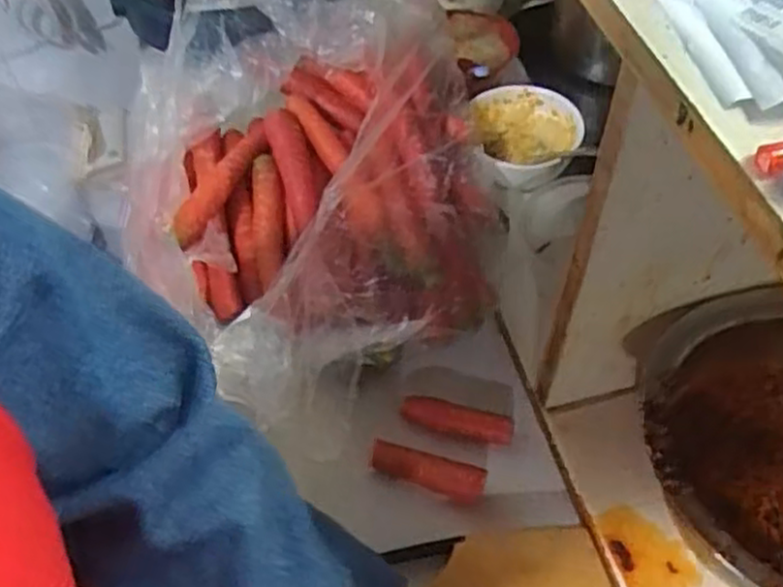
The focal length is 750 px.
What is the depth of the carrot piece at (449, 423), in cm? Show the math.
Endpoints: (400, 406), (513, 435)
True span ≈ 8.9 cm
Apparent span = √((513 − 400)² + (435 − 406)²) = 117 px
Depth = focal length × true span ÷ apparent span = 750 × 8.9 ÷ 117 = 57.1 cm
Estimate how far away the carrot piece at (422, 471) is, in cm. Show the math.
Endpoints: (370, 456), (484, 488)
True span ≈ 8.6 cm
Apparent span = √((484 − 370)² + (488 − 456)²) = 118 px
Depth = focal length × true span ÷ apparent span = 750 × 8.6 ÷ 118 = 54.7 cm
